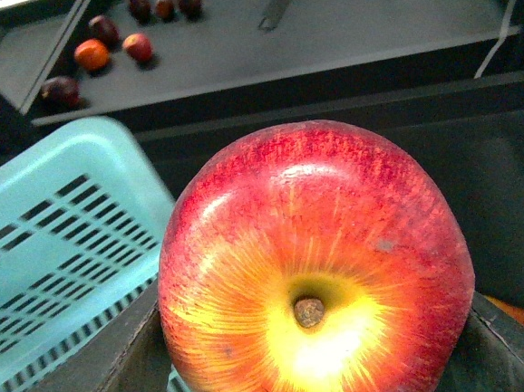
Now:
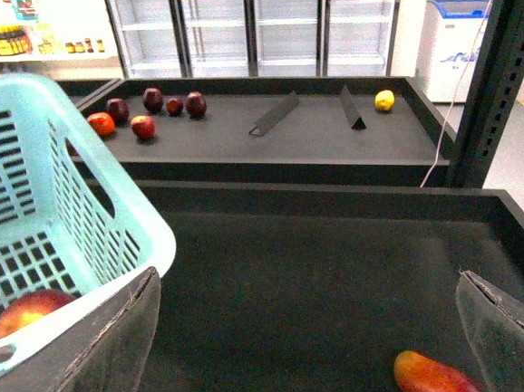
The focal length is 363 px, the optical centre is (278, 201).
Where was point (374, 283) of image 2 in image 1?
hidden
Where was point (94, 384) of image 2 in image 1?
on the gripper
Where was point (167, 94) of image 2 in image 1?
out of view
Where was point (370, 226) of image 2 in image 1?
[421, 136]
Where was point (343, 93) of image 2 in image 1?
out of view
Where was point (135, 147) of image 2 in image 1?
[137, 76]
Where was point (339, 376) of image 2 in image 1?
hidden
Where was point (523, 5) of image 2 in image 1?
out of view
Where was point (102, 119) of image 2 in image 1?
[91, 49]
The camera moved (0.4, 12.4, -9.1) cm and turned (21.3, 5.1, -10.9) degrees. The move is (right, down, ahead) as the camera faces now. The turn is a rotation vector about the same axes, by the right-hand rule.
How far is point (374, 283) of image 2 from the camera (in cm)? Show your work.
Match in image 1: hidden, so can't triangulate
Estimated depth ≈ 63.8 cm
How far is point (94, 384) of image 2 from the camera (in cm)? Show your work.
Match in image 1: it moves with the camera, so can't triangulate
Estimated depth ≈ 6.9 cm
